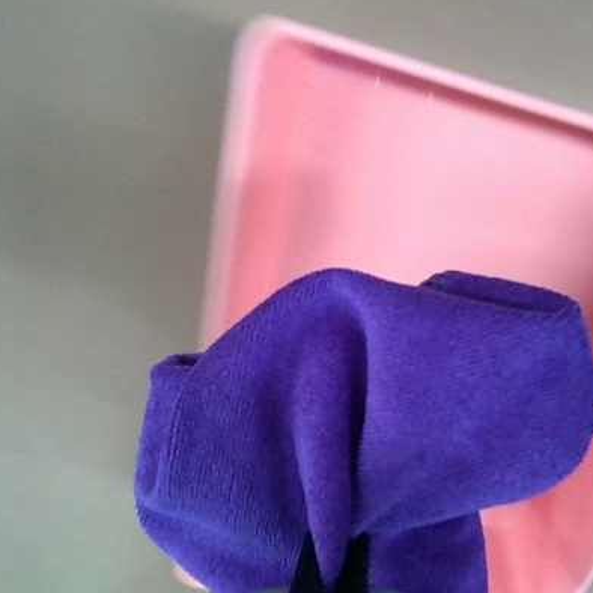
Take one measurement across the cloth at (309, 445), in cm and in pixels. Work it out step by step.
Physical span ≈ 12.1 cm
Edges: (141, 442), (585, 452)
Span in the image = √((585 - 141)² + (452 - 442)²) = 444 px
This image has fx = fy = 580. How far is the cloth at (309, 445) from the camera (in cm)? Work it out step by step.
Distance = focal length × physical span / span in the image = 580 × 12.1 / 444 = 15.8 cm
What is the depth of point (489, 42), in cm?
29.1
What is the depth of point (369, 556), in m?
0.147
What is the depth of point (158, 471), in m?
0.158
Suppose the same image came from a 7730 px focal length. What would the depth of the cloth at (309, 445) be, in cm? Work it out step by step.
Distance = focal length × physical span / span in the image = 7730 × 12.1 / 444 = 210.7 cm
